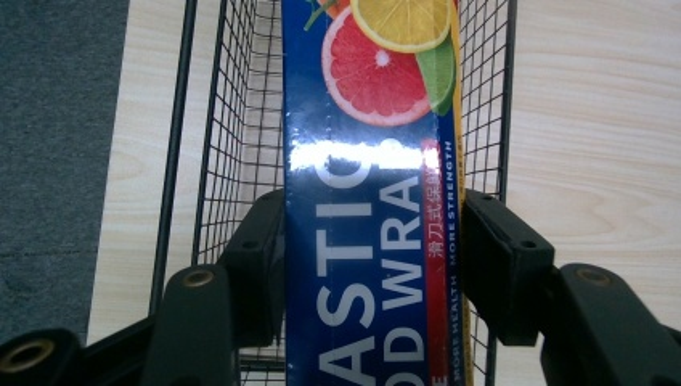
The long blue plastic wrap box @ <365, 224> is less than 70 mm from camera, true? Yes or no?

no

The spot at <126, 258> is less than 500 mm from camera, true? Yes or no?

yes

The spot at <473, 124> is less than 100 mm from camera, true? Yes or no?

no

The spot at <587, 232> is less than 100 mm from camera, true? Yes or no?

no

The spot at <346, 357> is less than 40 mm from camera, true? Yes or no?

no

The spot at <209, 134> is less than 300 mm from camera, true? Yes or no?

yes

